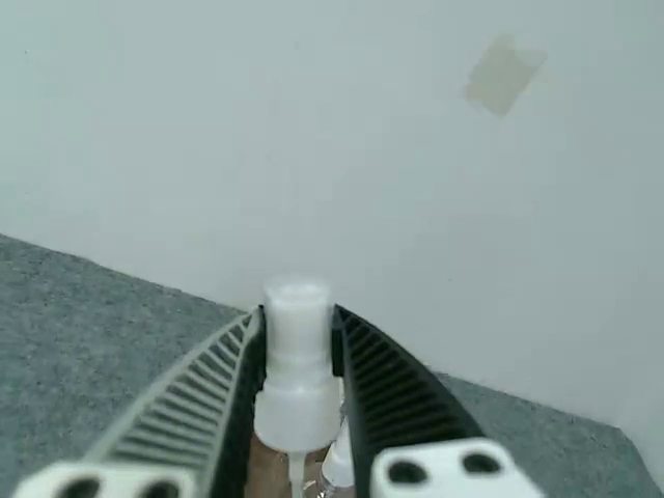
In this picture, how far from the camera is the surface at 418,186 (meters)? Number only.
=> 0.527
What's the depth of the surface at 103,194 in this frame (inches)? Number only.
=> 21.6
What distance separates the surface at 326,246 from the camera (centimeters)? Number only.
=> 56.7
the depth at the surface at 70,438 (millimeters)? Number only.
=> 400
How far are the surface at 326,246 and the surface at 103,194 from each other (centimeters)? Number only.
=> 26.8
